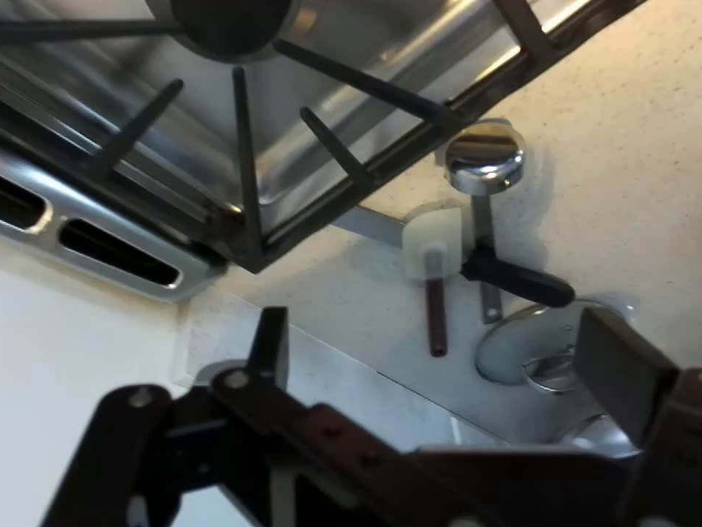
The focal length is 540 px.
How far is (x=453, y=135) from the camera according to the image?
346 mm

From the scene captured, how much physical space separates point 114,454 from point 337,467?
1.53 inches

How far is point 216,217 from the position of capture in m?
0.404

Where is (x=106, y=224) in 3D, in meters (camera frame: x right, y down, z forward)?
(-0.164, -0.026, 0.353)

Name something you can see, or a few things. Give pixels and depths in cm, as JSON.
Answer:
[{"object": "knife", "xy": [522, 282], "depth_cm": 52.0}, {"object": "spatula", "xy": [434, 238], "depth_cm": 46.2}, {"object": "table", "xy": [646, 241], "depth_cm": 51.9}]

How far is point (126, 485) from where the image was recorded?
0.083 meters

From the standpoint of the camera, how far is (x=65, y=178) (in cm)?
33.3

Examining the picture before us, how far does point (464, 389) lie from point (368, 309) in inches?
8.94

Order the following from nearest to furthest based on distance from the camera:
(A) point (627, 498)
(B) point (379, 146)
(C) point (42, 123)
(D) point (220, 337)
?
1. (A) point (627, 498)
2. (C) point (42, 123)
3. (B) point (379, 146)
4. (D) point (220, 337)

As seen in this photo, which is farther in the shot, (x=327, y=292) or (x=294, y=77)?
(x=327, y=292)

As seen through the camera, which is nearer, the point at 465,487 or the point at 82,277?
the point at 465,487

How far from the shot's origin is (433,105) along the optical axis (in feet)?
1.088

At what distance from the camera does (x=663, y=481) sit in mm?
80

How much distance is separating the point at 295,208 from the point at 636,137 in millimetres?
267

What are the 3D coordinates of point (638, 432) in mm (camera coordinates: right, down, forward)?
(69, 41, 133)

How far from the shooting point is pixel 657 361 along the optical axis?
12.9cm

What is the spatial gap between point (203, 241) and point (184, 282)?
39 millimetres

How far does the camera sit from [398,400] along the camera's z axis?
65.0cm
